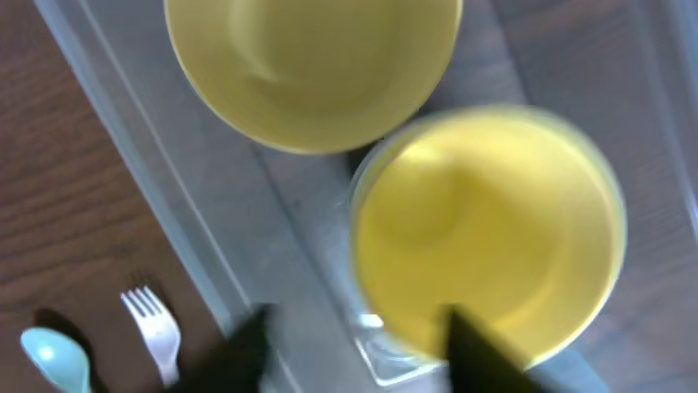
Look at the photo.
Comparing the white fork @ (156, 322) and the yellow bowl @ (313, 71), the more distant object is the white fork.
